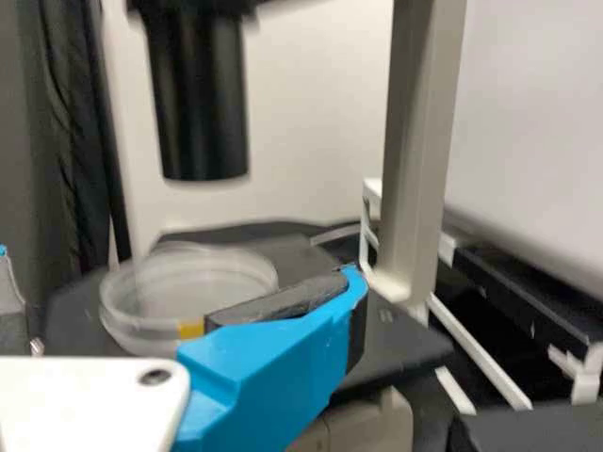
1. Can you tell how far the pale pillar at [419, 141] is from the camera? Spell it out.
twenty-five centimetres
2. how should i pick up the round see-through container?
hold it gently by its sides and keep it level in case there's something inside.
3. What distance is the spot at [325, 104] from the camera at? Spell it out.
one hundred three centimetres
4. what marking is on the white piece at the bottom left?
a dark round spot
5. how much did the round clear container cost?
can't tell its price from a photo.
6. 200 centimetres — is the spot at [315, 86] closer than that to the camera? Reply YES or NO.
YES
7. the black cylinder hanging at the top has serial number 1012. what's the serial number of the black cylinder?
it's 1012
